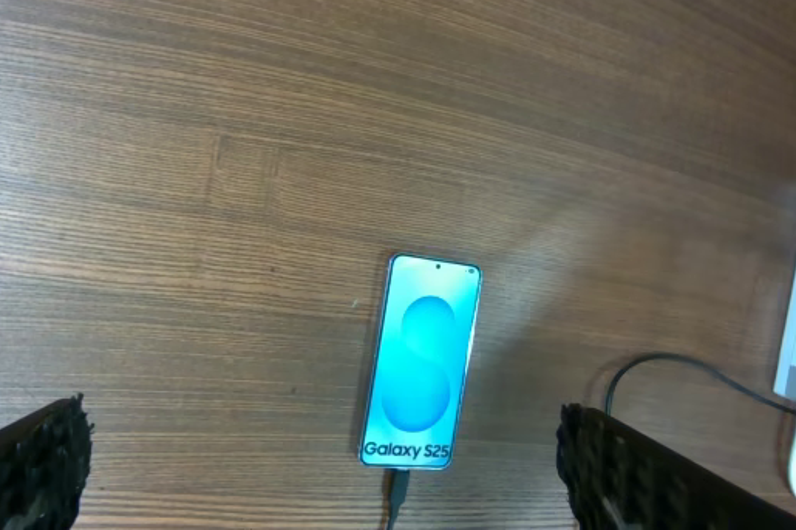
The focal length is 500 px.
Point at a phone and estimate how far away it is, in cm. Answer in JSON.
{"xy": [433, 285], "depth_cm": 34.3}
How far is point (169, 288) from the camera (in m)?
0.302
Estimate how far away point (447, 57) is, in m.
0.348
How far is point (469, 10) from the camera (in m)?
0.351
